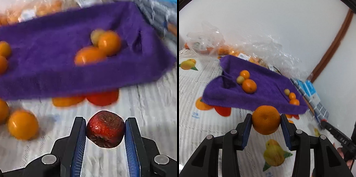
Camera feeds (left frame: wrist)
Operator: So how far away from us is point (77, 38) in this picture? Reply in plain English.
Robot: Its depth is about 33.2cm.
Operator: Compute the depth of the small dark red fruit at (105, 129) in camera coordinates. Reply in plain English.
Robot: 11.3cm from the camera.
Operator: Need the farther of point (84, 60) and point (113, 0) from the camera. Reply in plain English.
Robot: Point (113, 0) is more distant.
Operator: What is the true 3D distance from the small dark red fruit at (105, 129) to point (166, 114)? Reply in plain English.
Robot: It comes to 9.9cm.
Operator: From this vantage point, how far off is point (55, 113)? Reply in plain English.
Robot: Roughly 22.4cm.
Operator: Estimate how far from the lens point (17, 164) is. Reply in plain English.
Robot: I'd say 18.0cm.
